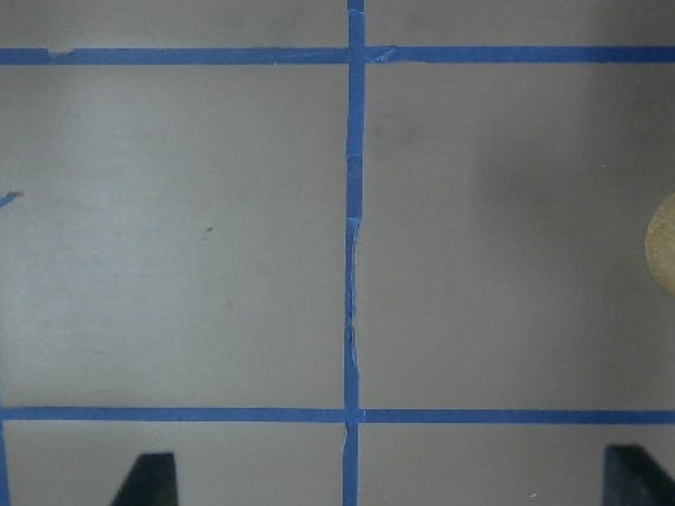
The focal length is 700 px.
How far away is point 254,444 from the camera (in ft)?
1.612

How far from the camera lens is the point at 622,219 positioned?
0.448 m

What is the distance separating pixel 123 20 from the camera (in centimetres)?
42.0

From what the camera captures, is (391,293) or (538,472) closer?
(391,293)

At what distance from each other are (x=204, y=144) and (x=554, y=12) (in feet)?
0.758

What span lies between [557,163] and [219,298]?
0.772 feet

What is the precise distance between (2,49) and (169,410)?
258 millimetres

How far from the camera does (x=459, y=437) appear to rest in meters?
0.488

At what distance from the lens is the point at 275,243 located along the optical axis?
455mm

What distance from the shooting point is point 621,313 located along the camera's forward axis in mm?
464

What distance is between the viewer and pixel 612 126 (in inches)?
17.05

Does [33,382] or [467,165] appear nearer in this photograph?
[467,165]

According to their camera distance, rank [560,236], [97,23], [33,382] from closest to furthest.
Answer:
[97,23] < [560,236] < [33,382]

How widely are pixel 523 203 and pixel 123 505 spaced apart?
0.365m

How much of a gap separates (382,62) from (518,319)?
19.0 centimetres

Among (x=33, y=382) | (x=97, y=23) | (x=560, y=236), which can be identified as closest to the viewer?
(x=97, y=23)

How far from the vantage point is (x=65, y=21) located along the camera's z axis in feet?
1.379

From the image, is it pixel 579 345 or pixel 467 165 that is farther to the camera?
pixel 579 345

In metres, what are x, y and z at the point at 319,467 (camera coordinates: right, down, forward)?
(-0.013, 0.148, 0.495)

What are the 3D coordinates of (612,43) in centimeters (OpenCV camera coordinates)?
(16.9, -12.9, 42.0)

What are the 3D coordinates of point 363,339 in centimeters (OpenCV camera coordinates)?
(1.7, 5.7, 47.1)

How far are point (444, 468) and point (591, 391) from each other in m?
0.113

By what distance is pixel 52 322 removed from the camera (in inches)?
18.53
